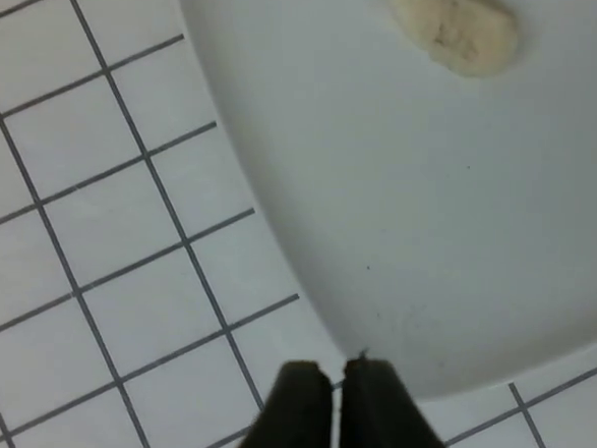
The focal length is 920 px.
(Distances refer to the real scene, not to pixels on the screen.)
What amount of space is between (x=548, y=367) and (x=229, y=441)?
0.428 feet

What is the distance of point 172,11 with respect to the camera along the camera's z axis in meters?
0.389

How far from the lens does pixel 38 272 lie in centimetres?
37.7

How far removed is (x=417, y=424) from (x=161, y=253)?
0.954ft

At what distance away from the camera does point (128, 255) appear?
379mm

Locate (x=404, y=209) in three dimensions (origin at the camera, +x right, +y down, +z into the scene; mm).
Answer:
(44, -6, 378)

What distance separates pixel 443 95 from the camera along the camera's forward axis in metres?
0.382

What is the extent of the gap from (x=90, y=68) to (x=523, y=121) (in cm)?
18.3

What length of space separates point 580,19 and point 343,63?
10.3 cm

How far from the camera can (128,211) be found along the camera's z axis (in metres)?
0.380

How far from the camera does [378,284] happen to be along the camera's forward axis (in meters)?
0.374

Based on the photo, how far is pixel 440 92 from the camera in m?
0.382

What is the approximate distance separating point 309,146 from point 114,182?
82mm

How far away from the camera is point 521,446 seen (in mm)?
374

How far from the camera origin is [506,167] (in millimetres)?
380

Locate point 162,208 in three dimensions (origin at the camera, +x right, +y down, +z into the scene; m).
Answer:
(-0.056, -0.007, 0.381)

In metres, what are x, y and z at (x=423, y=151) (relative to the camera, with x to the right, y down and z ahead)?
(0.052, -0.030, 0.380)

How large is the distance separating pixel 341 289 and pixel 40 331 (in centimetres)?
12.3
